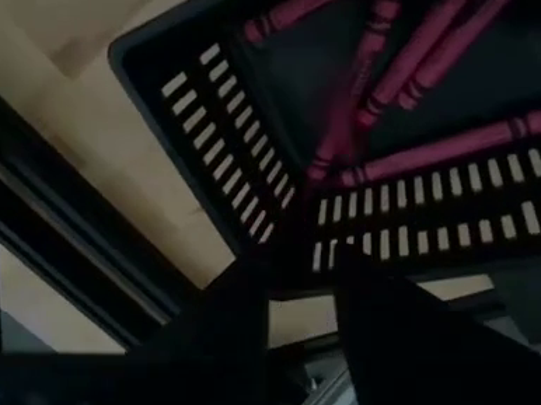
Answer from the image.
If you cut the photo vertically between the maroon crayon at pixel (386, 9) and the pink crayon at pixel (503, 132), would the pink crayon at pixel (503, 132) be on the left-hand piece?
No

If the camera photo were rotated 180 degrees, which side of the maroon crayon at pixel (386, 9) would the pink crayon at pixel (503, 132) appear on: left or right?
Left

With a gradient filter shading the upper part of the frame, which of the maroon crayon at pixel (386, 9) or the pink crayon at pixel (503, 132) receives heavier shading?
The maroon crayon

